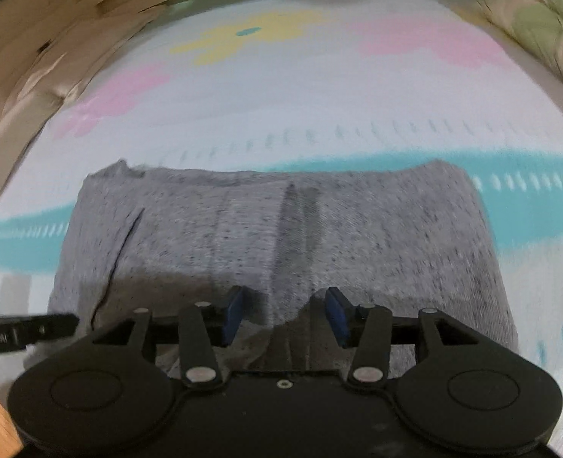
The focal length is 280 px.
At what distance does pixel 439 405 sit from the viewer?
0.136ft

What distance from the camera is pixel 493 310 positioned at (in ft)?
0.47

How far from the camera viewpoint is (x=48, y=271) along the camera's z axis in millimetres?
266

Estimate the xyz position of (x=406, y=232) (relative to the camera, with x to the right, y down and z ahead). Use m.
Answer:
(0.090, 0.003, 0.190)

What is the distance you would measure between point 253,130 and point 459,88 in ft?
0.94

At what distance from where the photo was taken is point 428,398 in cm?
4.4

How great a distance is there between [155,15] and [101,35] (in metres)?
0.25

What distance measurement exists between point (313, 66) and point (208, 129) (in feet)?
0.61

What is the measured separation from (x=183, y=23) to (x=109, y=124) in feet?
1.60

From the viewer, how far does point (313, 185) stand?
229mm

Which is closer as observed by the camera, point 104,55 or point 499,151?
point 499,151

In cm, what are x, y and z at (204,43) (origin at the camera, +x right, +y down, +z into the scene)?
(-16.8, -40.1, 50.2)

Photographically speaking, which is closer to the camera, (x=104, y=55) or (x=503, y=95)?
(x=503, y=95)

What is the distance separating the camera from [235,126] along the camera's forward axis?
0.33 metres

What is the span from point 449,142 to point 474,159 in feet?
0.11

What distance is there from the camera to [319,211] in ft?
0.70

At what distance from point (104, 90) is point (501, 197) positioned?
744 mm

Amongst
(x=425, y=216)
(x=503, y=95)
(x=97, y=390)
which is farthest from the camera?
(x=503, y=95)

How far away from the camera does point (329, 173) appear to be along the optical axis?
0.24 m

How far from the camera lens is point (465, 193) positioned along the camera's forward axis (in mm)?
197

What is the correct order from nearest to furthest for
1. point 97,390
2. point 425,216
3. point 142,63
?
point 97,390, point 425,216, point 142,63

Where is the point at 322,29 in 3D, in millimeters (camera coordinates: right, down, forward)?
(78, -382, 443)

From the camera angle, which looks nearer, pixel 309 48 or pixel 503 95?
pixel 503 95
